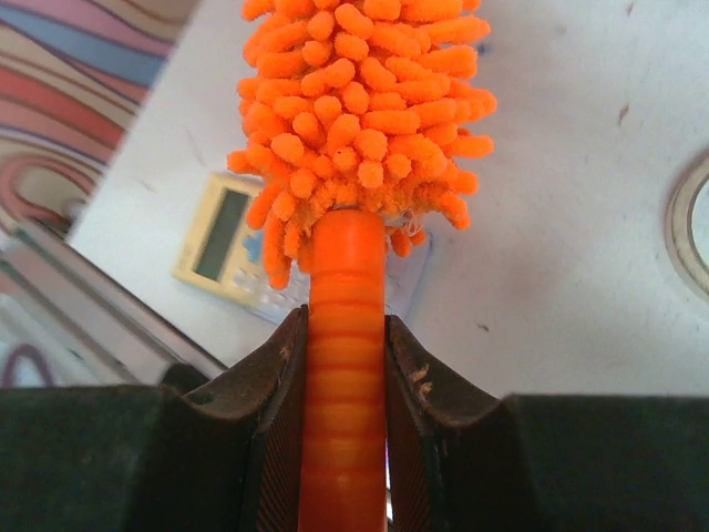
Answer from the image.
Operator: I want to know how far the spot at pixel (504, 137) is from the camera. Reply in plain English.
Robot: 24.9 cm from the camera.
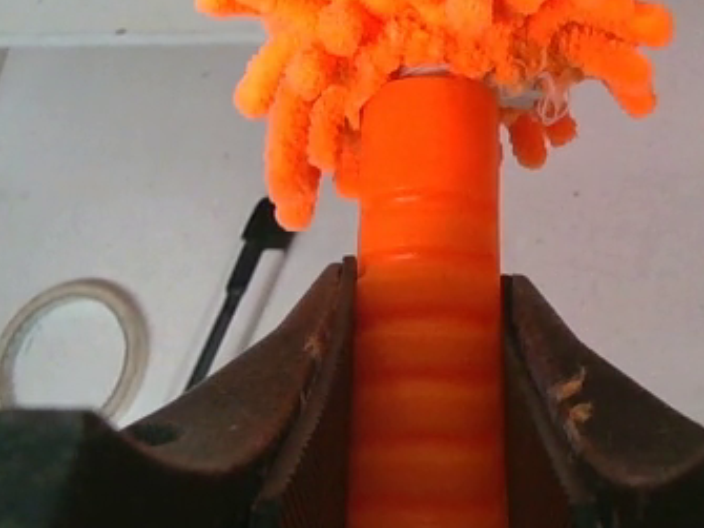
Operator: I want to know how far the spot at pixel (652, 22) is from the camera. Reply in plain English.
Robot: 13.1 cm from the camera.
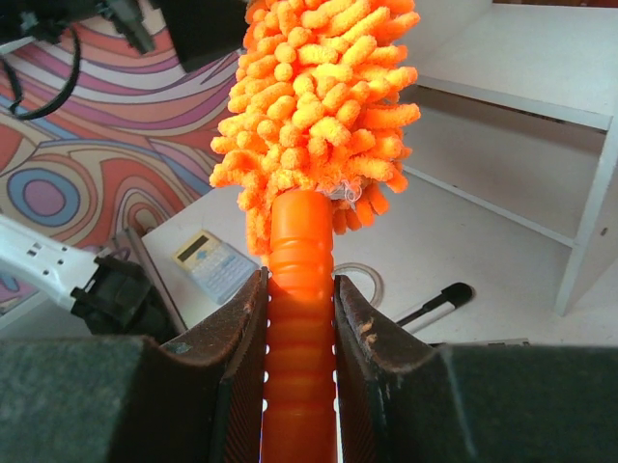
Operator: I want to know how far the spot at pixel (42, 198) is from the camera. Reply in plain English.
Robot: 68.0 cm from the camera.
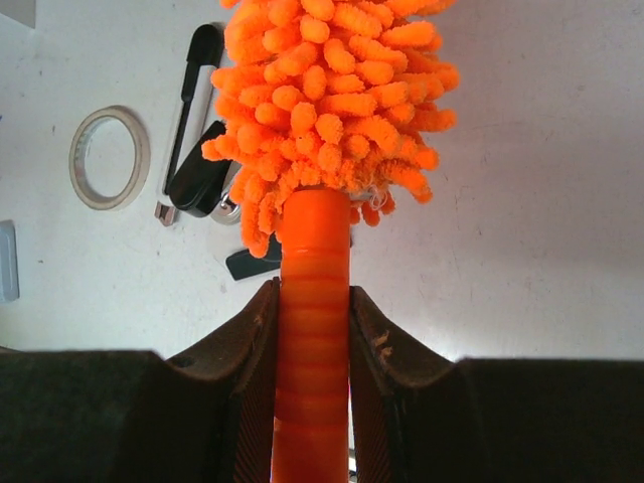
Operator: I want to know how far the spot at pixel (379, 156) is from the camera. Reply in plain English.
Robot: 13.4 cm from the camera.
